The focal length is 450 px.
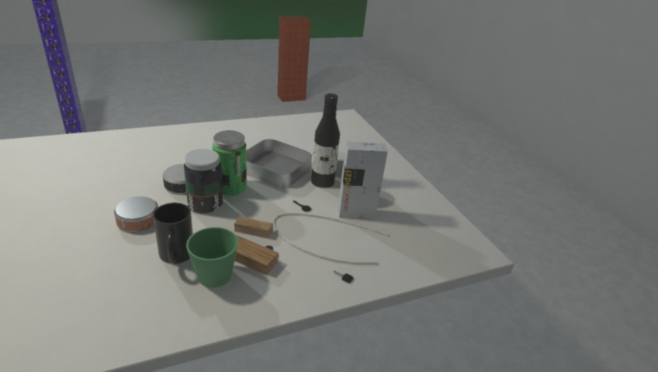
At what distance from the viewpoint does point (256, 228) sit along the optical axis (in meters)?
0.928

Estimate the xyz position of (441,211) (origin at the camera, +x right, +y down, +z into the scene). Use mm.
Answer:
(270, 62, 1076)

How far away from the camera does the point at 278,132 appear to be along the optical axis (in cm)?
134.5

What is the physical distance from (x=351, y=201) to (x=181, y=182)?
1.272 feet

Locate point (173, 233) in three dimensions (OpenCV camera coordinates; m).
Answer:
(-0.277, 0.085, 0.802)

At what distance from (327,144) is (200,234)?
37.3cm

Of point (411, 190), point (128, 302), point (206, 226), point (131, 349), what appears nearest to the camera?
point (131, 349)

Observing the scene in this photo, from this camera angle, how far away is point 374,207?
101.0 centimetres

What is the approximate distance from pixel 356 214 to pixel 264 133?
456 millimetres

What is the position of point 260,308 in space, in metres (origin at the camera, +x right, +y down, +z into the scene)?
(-0.119, 0.213, 0.782)

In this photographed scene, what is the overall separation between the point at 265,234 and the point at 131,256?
0.259 m

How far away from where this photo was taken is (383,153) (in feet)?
3.061

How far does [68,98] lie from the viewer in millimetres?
2538

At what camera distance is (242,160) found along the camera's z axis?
101.3cm

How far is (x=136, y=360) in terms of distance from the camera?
0.677 metres

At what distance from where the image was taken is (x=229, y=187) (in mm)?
1033

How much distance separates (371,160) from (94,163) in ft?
2.269

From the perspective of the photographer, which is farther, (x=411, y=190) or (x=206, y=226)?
(x=411, y=190)

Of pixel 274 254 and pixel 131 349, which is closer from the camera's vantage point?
pixel 131 349

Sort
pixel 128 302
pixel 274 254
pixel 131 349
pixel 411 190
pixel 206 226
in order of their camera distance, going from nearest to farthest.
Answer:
pixel 131 349, pixel 128 302, pixel 274 254, pixel 206 226, pixel 411 190

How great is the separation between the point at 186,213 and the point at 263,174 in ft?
0.922

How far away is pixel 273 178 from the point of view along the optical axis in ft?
3.582
